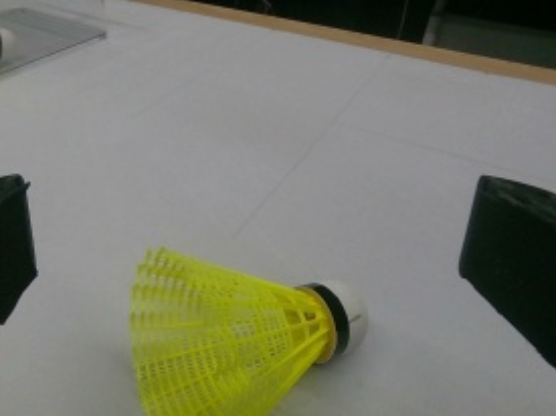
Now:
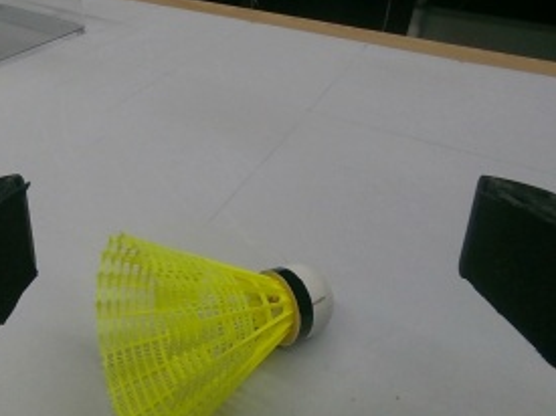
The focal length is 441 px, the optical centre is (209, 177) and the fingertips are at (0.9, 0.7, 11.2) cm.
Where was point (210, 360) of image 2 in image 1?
[243, 376]
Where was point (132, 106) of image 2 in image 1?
[156, 113]
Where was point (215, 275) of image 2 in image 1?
[252, 291]
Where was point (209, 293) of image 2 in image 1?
[244, 308]
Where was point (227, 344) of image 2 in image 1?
[260, 359]
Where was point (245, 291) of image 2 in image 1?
[283, 308]
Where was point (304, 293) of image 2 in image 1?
[340, 311]
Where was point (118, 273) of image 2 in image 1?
[153, 286]
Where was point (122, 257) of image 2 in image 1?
[158, 270]
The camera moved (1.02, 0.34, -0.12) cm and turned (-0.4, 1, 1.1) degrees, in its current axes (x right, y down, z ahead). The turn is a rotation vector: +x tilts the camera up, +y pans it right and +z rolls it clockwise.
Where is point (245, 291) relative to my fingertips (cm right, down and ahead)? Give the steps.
Same point in image 1: (283, 308)
Lens distortion: small
Without the rotation = (283, 308) rotated by (0.4, -1, -1.1) degrees = (277, 303)
Parallax in x = 277 - 245 = 32 px
Pixels from centre = 277 - 209 = 68 px
Depth = (focal length × move right - pixels from centre × move ahead) / parallax = (441 × 1.02 - 68 × (-0.12)) / 32 = (449.82 - (-8.16)) / 32 = 457.98 / 32 = 14.3 cm
Right of the camera = (x - centre x) × depth / focal length = (245 - 209) × 14.3 / 441 = 1.2 cm
Down from the camera = (y - centre y) × depth / focal length = (291 - 177) × 14.3 / 441 = 3.7 cm
Offset = (right, down, depth) - fingertips = (1.2, 3.7, 14.3) - (0.9, 0.7, 11.2) = (0.3, 3.0, 3.1) cm
Would closing now pinch that exact spot? no
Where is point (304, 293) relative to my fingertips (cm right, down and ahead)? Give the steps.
Same point in image 1: (340, 311)
Lens distortion: small
Without the rotation = (340, 311) rotated by (0.4, -1, -1.1) degrees = (334, 305)
Parallax in x = 334 - 304 = 30 px
Pixels from centre = 334 - 209 = 125 px
Depth = (focal length × move right - pixels from centre × move ahead) / parallax = (441 × 1.02 - 125 × (-0.12)) / 30 = (449.82 - (-15)) / 30 = 464.82 / 30 = 15.5 cm
Right of the camera = (x - centre x) × depth / focal length = (304 - 209) × 15.5 / 441 = 3.3 cm
Down from the camera = (y - centre y) × depth / focal length = (293 - 177) × 15.5 / 441 = 4.1 cm
Offset = (right, down, depth) - fingertips = (3.3, 4.1, 15.5) - (0.9, 0.7, 11.2) = (2.4, 3.4, 4.3) cm
Would closing now pinch that exact spot? no
